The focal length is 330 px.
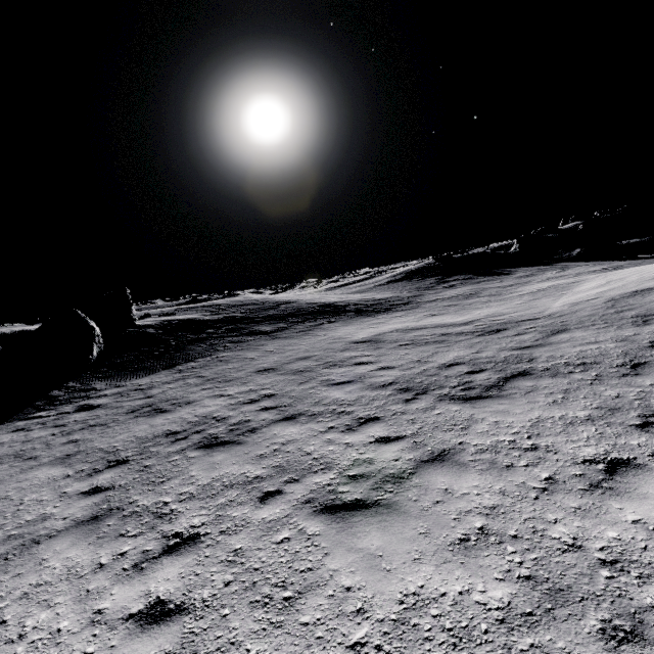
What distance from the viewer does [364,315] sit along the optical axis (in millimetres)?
22203

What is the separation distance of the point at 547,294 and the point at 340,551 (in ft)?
61.7

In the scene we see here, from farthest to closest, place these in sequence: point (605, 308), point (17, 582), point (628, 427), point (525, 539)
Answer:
point (605, 308) > point (628, 427) > point (17, 582) > point (525, 539)

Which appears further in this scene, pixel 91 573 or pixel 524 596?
pixel 91 573

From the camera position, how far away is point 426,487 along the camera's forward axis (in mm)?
4590

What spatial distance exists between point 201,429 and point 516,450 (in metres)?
7.20

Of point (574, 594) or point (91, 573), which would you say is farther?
point (91, 573)

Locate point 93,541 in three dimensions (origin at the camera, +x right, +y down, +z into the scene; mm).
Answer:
(-3520, 3227, 4930)

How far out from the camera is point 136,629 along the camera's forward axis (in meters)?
3.29

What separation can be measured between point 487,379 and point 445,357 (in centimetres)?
266

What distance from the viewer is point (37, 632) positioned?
11.5ft

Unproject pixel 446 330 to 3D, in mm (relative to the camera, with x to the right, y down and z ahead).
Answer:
(5341, 160, 14672)

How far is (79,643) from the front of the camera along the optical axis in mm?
3277

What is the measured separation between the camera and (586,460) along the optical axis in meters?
4.46

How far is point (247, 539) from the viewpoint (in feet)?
14.1

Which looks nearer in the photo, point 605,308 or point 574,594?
point 574,594

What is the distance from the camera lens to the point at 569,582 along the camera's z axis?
114 inches

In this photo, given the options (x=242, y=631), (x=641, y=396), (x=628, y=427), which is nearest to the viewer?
(x=242, y=631)

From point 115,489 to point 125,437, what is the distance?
9.97 ft

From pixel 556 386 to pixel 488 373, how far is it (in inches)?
69.4

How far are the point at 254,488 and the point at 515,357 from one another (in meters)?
7.91

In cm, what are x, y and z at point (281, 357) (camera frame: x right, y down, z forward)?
(-208, 138, 1493)

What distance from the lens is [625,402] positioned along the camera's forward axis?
5.78 metres
